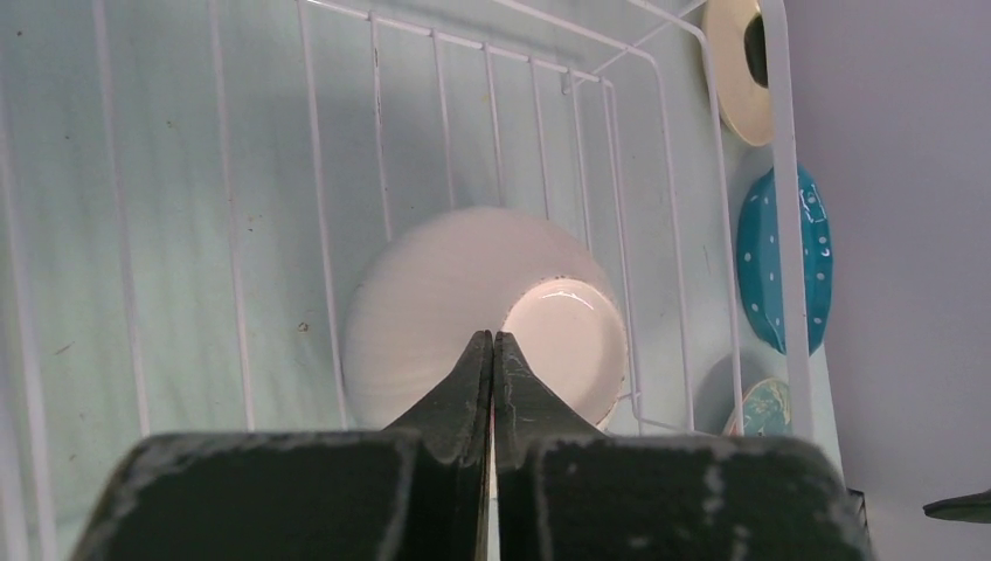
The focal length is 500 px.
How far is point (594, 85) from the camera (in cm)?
32.4
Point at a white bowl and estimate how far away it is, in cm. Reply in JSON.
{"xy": [486, 269], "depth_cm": 15.9}
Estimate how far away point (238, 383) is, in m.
0.183
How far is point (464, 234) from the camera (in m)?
0.167
